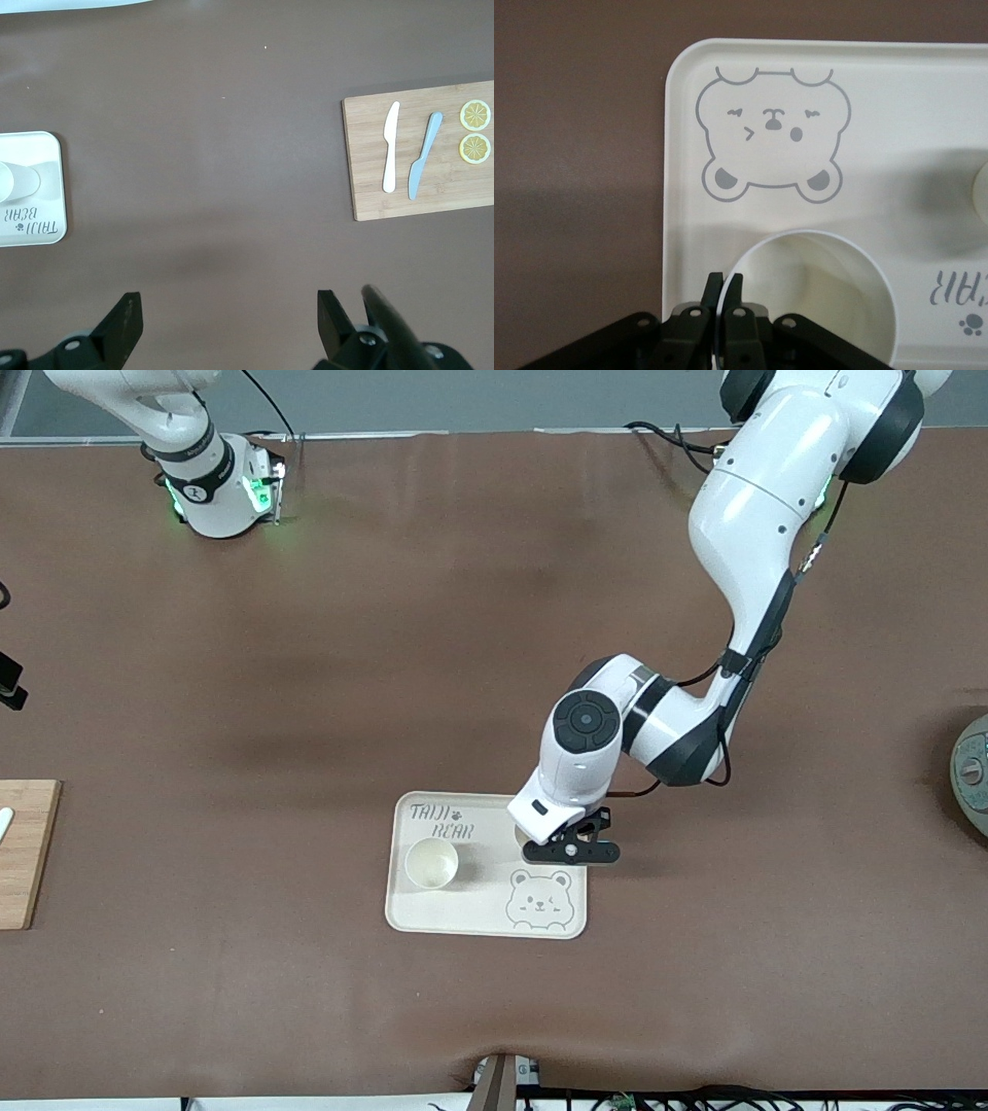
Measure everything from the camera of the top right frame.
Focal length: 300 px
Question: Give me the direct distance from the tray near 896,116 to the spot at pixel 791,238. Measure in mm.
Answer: Looks like 109 millimetres.

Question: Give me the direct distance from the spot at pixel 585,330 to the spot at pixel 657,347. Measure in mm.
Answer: Looks like 149 millimetres.

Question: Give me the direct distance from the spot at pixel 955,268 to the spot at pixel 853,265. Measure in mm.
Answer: Looks like 92 millimetres.

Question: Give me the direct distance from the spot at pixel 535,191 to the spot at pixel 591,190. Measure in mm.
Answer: Looks like 40 millimetres.

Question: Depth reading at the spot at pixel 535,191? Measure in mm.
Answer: Approximately 205 millimetres.

